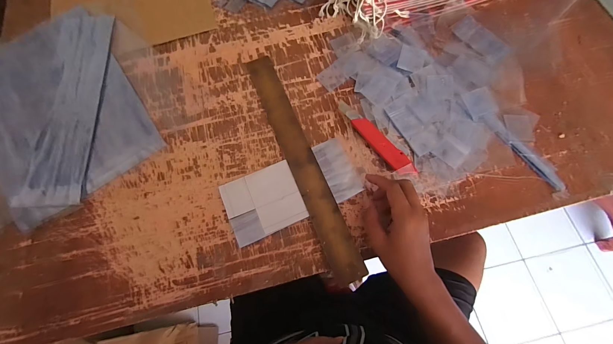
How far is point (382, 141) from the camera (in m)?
0.426
